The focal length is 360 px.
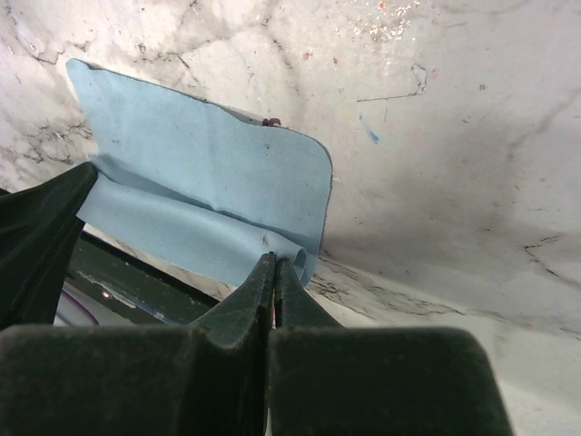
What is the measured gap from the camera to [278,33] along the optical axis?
0.337 ft

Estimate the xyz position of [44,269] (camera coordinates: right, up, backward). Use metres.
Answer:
(-0.118, -0.023, -0.166)

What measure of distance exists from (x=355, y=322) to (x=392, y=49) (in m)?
0.12

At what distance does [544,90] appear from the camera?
3.09 inches

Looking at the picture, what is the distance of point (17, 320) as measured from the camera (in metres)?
0.16

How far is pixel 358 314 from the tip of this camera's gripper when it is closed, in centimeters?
4.8

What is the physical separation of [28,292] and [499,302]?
7.71 inches

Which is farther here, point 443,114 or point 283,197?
point 283,197

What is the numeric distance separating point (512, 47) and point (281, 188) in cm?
8.6

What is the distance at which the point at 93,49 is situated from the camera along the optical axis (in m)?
0.15

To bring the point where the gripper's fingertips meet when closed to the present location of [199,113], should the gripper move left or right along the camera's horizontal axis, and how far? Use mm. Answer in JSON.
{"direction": "left", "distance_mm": 31}

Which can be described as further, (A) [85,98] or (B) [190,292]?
(B) [190,292]

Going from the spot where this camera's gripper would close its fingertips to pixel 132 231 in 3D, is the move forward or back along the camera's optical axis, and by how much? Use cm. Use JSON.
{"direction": "forward", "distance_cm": 4.4}

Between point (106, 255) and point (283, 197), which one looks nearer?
point (283, 197)

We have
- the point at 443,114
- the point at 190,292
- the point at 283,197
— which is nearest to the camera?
the point at 443,114

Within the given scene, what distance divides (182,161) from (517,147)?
13.1 centimetres

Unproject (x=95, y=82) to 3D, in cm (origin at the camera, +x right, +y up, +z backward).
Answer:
(-9.1, 6.4, -16.3)

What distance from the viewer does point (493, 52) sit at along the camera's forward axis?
0.259ft

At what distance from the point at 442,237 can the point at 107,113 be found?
162 millimetres

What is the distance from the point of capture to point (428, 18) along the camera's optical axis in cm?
8.1

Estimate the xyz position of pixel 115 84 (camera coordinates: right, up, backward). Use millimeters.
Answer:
(-79, 60, -156)

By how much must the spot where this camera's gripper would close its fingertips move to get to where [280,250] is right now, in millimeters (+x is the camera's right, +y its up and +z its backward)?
(0, 7, -6)

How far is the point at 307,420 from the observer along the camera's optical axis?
0.093 feet

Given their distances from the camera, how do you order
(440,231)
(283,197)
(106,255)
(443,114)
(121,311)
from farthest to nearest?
(121,311)
(106,255)
(283,197)
(440,231)
(443,114)

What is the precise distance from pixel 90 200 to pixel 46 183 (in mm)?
24

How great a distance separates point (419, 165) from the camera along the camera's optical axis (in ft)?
0.35

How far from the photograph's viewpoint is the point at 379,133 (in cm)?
10.6
